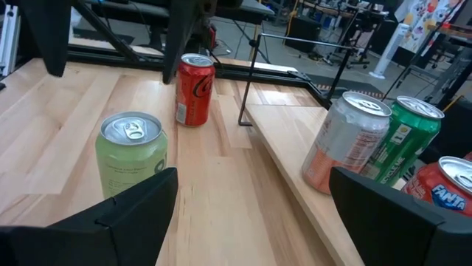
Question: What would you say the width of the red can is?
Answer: 61 mm, roughly.

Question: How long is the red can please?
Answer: It measures roughly 131 mm.

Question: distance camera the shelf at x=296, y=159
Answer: It's 361 mm away.

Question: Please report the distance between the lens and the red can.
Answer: The camera is 404 mm from the red can.

